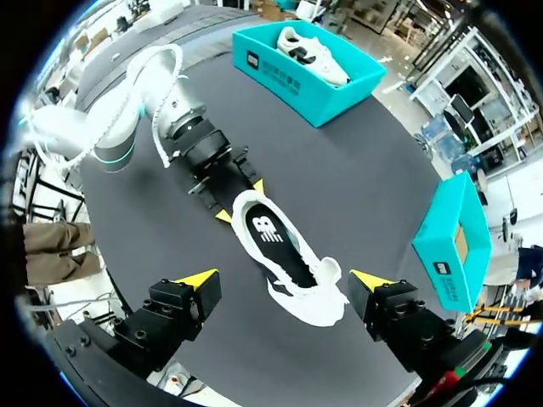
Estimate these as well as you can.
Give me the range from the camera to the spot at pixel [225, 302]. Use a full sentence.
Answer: From the viewpoint of this photo, the spot at pixel [225, 302] is 31.1 centimeters away.
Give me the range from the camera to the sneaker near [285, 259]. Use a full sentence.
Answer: The camera sees the sneaker near [285, 259] at a depth of 31.2 centimeters.
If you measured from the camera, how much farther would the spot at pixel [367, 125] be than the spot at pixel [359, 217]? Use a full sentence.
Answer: The difference in camera distance, the spot at pixel [367, 125] minus the spot at pixel [359, 217], is 6.6 centimeters.
